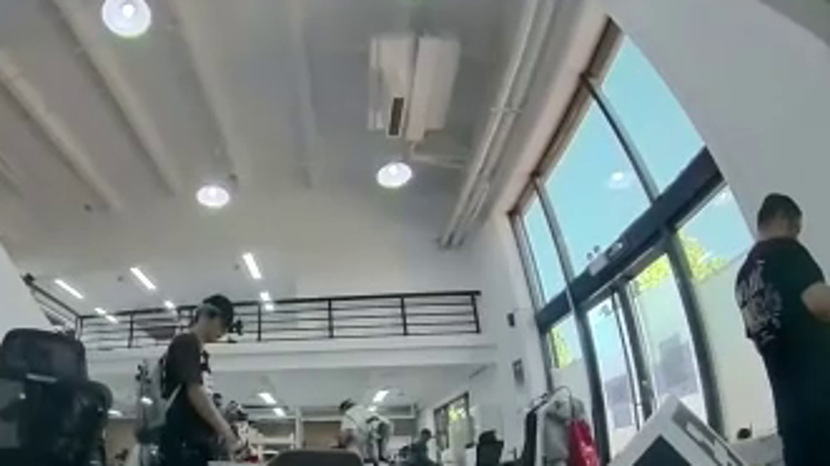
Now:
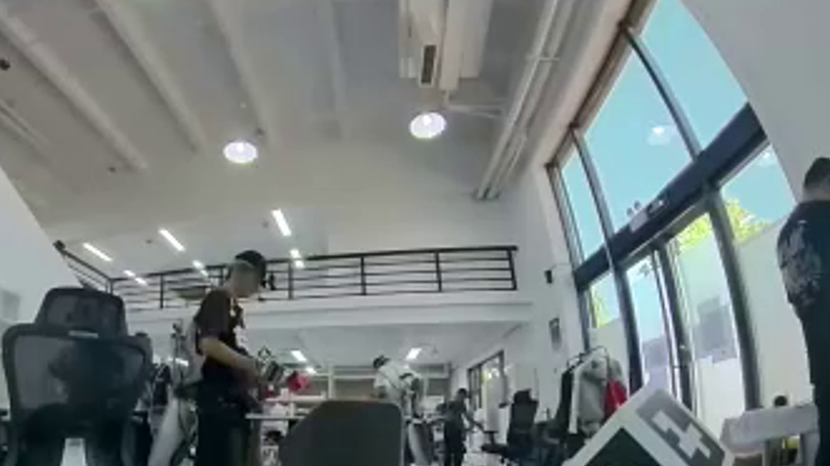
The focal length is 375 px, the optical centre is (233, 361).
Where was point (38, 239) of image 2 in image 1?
[8, 273]
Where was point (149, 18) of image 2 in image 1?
[130, 61]
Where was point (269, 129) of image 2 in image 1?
[242, 174]
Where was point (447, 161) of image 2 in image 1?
[413, 210]
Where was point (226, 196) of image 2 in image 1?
[198, 239]
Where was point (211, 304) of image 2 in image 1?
[179, 347]
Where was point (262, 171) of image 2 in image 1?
[233, 216]
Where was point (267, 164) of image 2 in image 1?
[238, 208]
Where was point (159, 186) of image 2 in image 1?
[132, 226]
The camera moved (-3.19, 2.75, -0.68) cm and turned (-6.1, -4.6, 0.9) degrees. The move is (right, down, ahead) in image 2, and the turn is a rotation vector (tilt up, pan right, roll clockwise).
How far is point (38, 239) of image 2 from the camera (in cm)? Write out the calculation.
Match in image 1: (8, 273)
Lens distortion: too large to triangulate
Depth ~ 407.2 cm
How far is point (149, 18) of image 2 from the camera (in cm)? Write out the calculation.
Match in image 1: (130, 61)
Lens distortion: too large to triangulate
Depth ~ 422.1 cm
